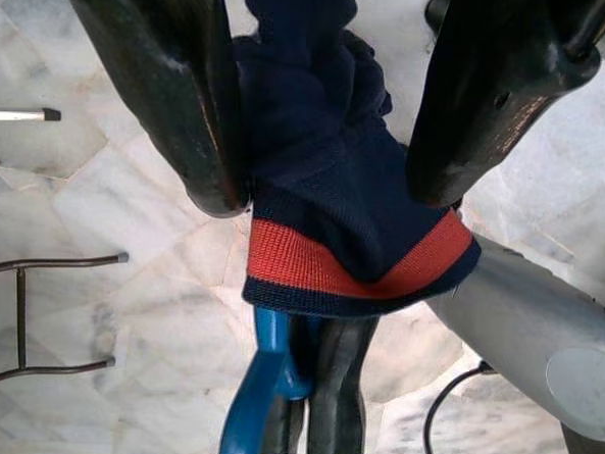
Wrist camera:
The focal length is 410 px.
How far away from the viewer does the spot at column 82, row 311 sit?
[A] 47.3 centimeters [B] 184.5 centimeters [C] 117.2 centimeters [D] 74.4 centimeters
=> C
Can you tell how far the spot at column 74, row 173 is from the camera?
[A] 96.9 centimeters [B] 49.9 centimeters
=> A
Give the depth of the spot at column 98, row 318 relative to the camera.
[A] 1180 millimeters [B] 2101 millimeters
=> A
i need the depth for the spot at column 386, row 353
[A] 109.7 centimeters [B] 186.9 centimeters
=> A
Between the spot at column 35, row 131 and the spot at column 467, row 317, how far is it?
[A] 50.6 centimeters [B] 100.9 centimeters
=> B
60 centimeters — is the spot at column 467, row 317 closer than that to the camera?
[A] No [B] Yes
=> B
